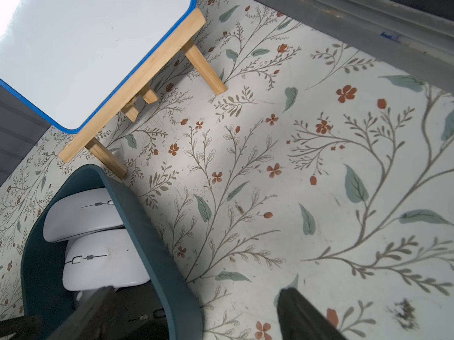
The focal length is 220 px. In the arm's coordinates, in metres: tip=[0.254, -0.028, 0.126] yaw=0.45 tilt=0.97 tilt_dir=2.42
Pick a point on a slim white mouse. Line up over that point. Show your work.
Slim white mouse: at (84, 213)
Going straight down, the gripper lands at: (265, 287)
Gap right in the picture ≈ -0.196 m
Gap up in the picture ≈ 0.072 m
Picture right, in the arm's axes = (cos(yaw), sin(yaw)) = (cos(0.45), sin(0.45)) = (0.900, 0.435)
Picture up, in the arm's axes = (-sin(yaw), cos(yaw)) = (-0.435, 0.900)
Move = gap right × picture right + gap up × picture up = -0.196 × (0.900, 0.435) + 0.072 × (-0.435, 0.900) = (-0.208, -0.020) m
Target = tip + move = (0.254, -0.028) + (-0.208, -0.020) = (0.046, -0.048) m
Length of the move = √((-0.208)² + (-0.020)²) = 0.209 m
Already lined up (within 0.02 m)? 0.209 ≥ 0.02, so no
